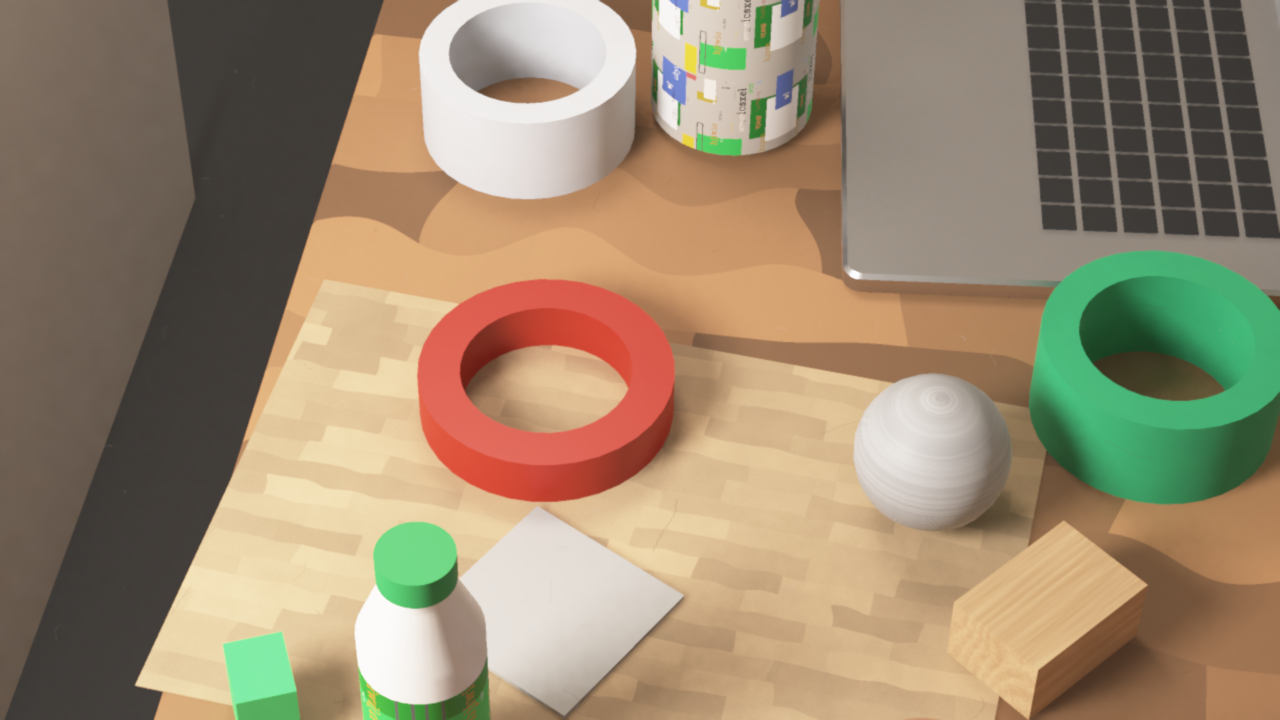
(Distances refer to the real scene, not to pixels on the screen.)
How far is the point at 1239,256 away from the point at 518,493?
36.1 cm

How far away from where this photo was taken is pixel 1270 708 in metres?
1.118

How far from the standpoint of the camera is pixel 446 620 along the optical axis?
0.994 meters

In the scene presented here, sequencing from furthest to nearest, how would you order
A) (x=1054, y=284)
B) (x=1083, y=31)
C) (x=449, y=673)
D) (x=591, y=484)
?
(x=1083, y=31)
(x=1054, y=284)
(x=591, y=484)
(x=449, y=673)

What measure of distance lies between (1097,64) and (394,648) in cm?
55.7

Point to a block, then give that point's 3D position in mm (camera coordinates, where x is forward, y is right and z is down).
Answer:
(261, 678), at (1078, -148, 124)

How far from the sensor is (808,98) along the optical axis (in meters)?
1.345

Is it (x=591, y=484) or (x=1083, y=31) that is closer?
(x=591, y=484)

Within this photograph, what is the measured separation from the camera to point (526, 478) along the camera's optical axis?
117.9 cm

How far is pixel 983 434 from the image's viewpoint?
1140 millimetres

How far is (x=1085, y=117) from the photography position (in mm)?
1350

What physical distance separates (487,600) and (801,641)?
0.132 meters

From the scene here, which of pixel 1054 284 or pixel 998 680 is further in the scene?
pixel 1054 284

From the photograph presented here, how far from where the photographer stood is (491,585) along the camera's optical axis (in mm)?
1155

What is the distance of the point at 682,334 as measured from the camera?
1.262 metres

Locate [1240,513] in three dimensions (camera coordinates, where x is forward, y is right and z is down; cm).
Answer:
(119.0, 25.9, 6.6)

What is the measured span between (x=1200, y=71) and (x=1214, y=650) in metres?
0.357

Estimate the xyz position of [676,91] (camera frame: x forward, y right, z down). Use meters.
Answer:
(1.324, 0.018, -0.129)
